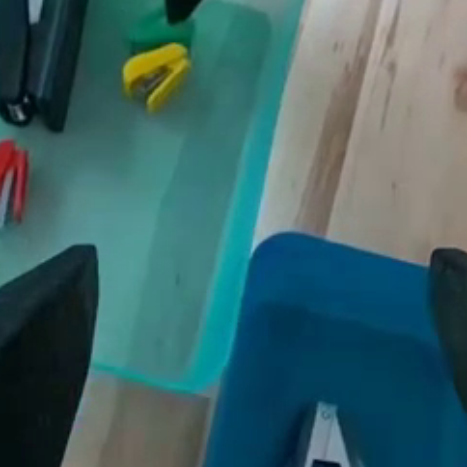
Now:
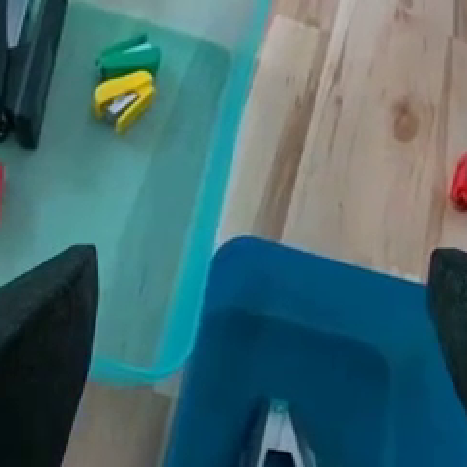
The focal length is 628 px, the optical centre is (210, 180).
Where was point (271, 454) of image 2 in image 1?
[317, 465]
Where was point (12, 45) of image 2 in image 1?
[33, 20]
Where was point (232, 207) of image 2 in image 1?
[275, 190]
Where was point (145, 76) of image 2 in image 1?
[178, 49]
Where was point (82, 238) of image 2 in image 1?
[113, 228]
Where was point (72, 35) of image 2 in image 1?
[99, 6]
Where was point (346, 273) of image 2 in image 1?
[401, 270]
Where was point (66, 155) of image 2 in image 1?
[95, 137]
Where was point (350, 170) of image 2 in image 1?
[405, 146]
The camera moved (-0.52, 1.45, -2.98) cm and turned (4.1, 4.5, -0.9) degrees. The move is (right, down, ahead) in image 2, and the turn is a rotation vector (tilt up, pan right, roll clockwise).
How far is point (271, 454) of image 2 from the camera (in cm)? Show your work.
Match in image 1: (317, 465)
Lens distortion: small
Corrected for the turn = (317, 465) rotated by (-4.1, -4.5, 0.9) degrees = (265, 519)
Shift in y = 519 - 454 = 65 px
Pixels from centre = 519 - 180 = 339 px
Depth = (focal length * move down - pixels from centre * move ahead) / shift = (628 * 1.45 - 339 * (-2.98)) / 65 = (910.6 - (-1010.22)) / 65 = 1920.82 / 65 = 29.6 cm
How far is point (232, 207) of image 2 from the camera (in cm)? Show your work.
Match in image 1: (275, 190)
Lens distortion: small
Corrected for the turn = (275, 190) rotated by (-4.1, -4.5, 0.9) degrees = (225, 236)
Shift in y = 236 - 207 = 29 px
Pixels from centre = 236 - 180 = 56 px
Depth = (focal length * move down - pixels from centre * move ahead) / shift = (628 * 1.45 - 56 * (-2.98)) / 29 = (910.6 - (-166.88)) / 29 = 1077.48 / 29 = 37.2 cm
